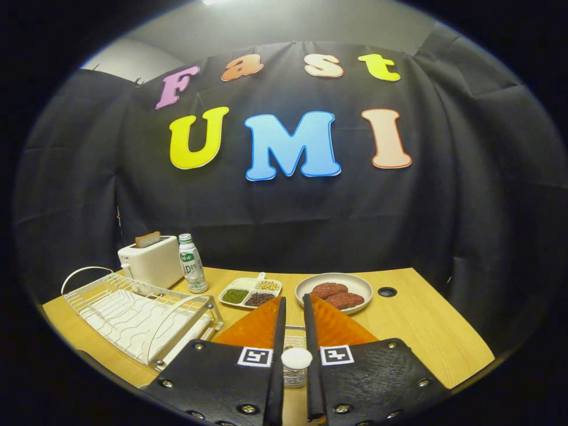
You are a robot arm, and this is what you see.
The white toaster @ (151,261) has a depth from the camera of 44.3 centimeters.
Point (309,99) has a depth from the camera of 65.1 centimeters.
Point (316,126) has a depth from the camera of 65.8 centimeters.
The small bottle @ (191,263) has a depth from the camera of 48.0 centimeters.
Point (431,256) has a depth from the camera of 61.6 centimeters.
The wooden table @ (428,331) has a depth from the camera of 23.2 centimeters.
